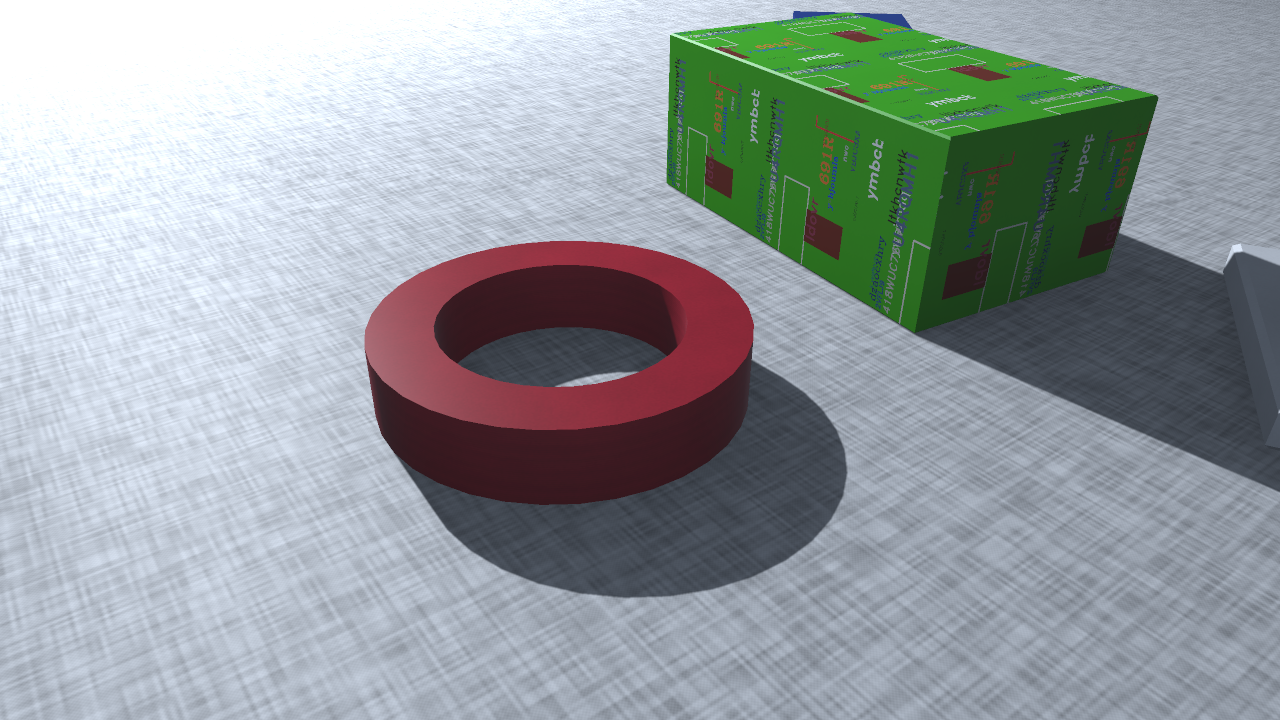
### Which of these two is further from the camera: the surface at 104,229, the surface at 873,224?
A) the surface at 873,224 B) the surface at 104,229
B

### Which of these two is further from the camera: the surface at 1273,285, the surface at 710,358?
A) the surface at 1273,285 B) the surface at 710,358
A

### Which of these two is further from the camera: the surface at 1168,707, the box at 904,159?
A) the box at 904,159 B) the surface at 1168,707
A

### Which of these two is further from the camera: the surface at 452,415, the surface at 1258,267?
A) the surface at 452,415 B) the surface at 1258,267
B

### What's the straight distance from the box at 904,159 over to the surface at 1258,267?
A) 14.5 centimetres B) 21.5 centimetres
A

